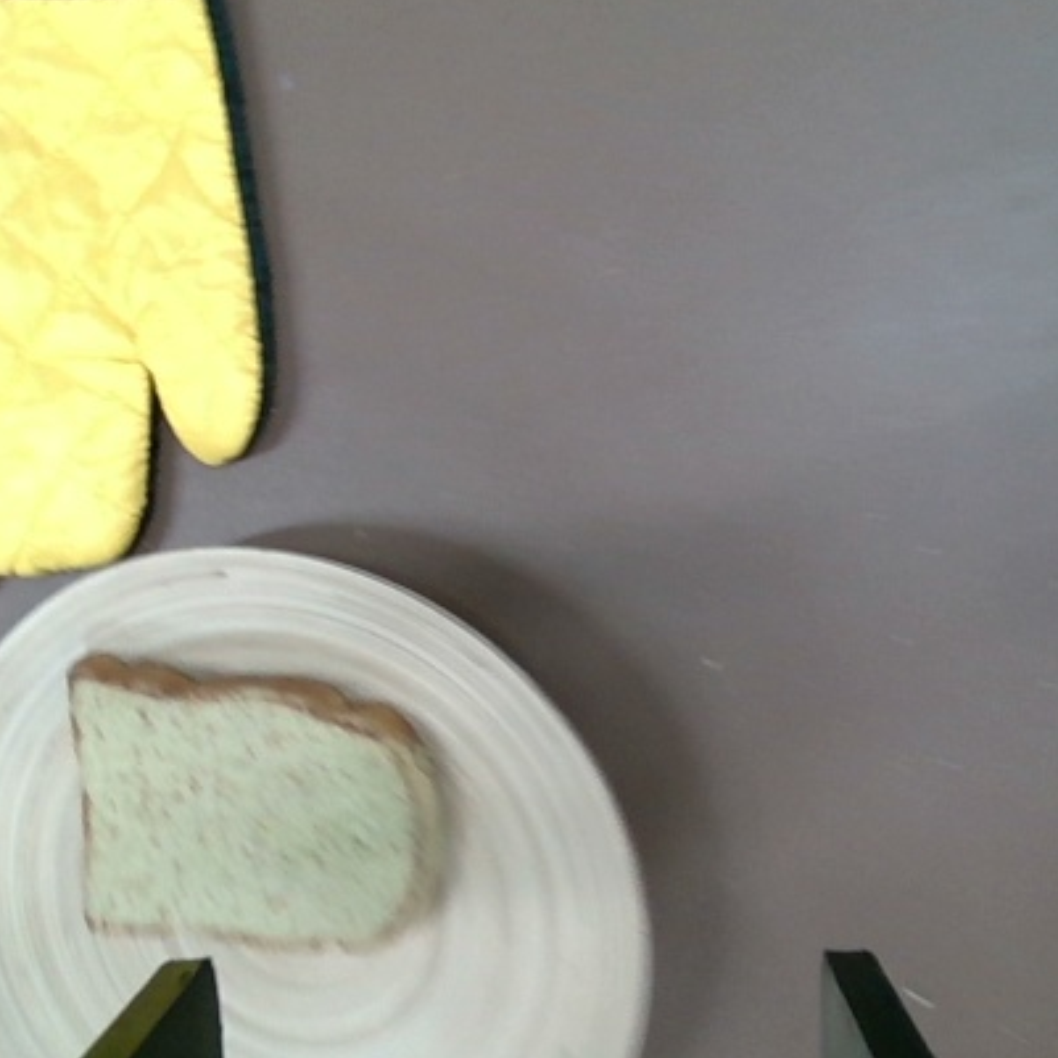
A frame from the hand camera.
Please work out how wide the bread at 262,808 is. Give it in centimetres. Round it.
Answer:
About 14 centimeters across.
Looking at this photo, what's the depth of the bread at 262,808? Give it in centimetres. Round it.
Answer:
40 centimeters, roughly.
